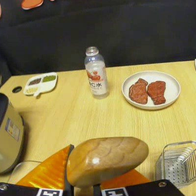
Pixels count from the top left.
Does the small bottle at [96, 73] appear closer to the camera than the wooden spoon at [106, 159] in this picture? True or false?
false

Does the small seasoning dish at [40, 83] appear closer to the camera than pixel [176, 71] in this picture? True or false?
false

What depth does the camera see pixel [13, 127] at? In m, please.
0.347 m

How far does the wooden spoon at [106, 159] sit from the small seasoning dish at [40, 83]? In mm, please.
677 mm

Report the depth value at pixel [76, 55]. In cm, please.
73.7 cm

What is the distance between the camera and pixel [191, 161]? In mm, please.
269 mm

